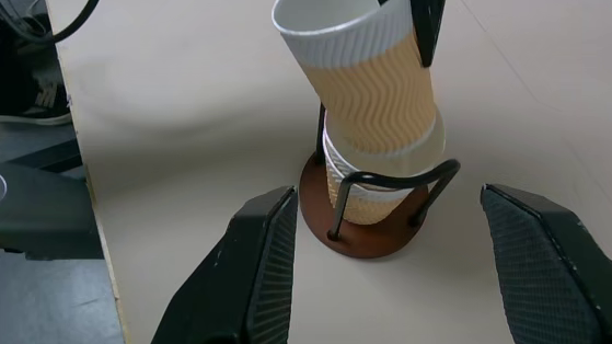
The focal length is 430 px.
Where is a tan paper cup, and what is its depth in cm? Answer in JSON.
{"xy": [354, 45], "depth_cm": 17.0}
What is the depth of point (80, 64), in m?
0.40
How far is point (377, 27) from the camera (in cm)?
16.8
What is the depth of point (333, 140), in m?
0.24
